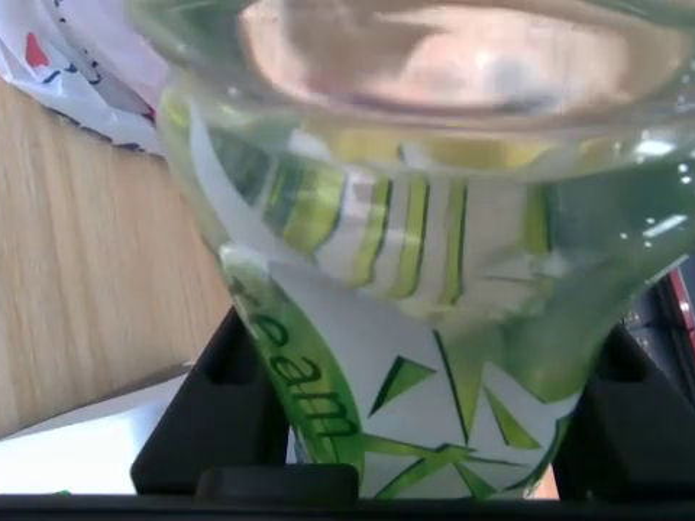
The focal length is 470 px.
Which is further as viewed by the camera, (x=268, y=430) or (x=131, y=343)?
(x=131, y=343)

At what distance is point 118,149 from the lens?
0.780 feet

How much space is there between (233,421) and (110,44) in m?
0.18

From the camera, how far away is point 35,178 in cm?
19.0

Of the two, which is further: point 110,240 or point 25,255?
point 110,240

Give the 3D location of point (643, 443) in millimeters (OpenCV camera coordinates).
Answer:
(43, 27, 66)

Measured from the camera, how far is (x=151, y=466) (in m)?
0.07

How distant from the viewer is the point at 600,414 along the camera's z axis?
71 millimetres

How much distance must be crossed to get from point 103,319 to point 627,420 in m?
0.19

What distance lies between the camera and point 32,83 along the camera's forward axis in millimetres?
186

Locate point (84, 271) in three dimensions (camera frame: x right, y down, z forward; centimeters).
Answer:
(-10.7, 0.5, 19.8)

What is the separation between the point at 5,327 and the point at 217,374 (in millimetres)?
118

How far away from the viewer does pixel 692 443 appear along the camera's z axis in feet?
0.22

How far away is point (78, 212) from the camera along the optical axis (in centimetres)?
20.4

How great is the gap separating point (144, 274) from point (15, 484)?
4.32 inches

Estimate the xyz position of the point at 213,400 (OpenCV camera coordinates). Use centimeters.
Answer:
(-2.2, 2.3, 7.8)

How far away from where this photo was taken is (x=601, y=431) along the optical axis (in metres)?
0.07

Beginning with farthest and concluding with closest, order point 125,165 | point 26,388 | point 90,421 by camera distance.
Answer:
1. point 125,165
2. point 26,388
3. point 90,421

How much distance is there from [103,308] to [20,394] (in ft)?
0.16

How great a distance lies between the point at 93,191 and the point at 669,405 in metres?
0.22

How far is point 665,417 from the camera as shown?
0.07 m

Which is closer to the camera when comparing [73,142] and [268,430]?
[268,430]

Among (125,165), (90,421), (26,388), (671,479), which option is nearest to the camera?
(671,479)
